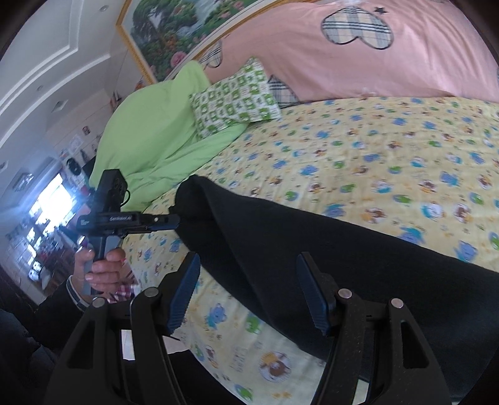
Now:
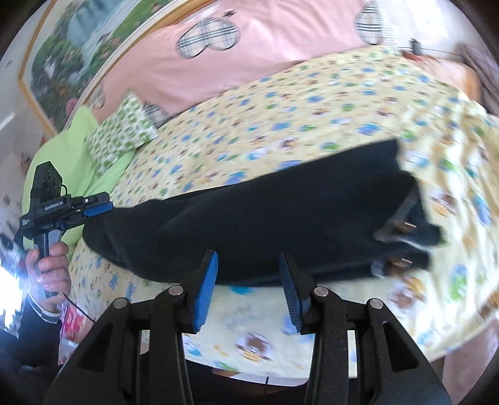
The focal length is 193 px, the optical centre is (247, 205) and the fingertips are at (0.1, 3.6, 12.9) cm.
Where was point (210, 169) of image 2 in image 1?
[368, 200]
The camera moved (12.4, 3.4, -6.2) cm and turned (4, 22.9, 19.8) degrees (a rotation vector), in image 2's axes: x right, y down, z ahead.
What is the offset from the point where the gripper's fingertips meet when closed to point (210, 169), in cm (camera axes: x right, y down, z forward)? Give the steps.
In image 1: (368, 200)
Lens distortion: too large to triangulate
Estimated depth ≈ 33.2 cm
Right of the camera ≈ -6.6 cm
Down from the camera ≈ -6.3 cm
Offset = (right, down, depth) - fingertips = (-6.6, -6.3, 33.2) - (0.1, 3.6, 12.9) = (-6.7, -9.9, 20.3) cm
Between the fingers? no
